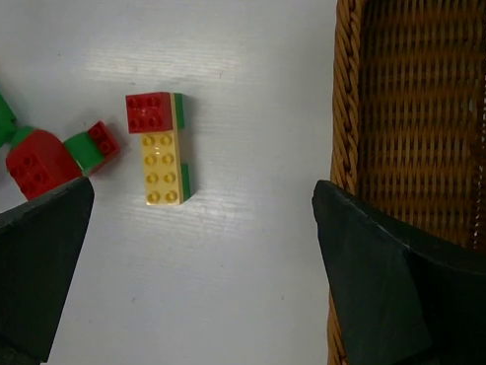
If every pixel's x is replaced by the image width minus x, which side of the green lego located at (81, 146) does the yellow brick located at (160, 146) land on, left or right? left
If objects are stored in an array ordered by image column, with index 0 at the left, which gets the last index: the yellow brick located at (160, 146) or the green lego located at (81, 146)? the yellow brick
